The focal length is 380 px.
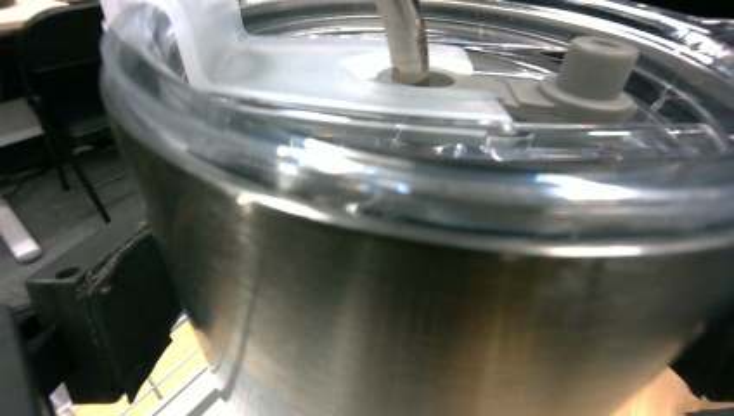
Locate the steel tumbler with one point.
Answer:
(450, 331)

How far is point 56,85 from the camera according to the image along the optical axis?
46.12 inches

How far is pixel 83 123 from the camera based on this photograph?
1.20 metres

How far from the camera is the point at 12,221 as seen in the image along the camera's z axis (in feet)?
4.49

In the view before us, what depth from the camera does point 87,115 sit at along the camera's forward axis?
1.23m

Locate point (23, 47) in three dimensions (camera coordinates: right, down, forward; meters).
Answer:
(-0.897, -0.419, 0.976)

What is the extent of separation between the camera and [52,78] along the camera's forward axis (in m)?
1.14

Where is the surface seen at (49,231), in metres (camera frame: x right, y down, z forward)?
(-1.206, 0.087, 1.413)

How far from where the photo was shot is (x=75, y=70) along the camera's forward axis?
3.888 ft

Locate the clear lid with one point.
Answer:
(416, 174)

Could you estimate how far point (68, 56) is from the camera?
42.22 inches

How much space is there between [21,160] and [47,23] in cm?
93.3

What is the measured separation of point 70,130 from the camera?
1.17 metres
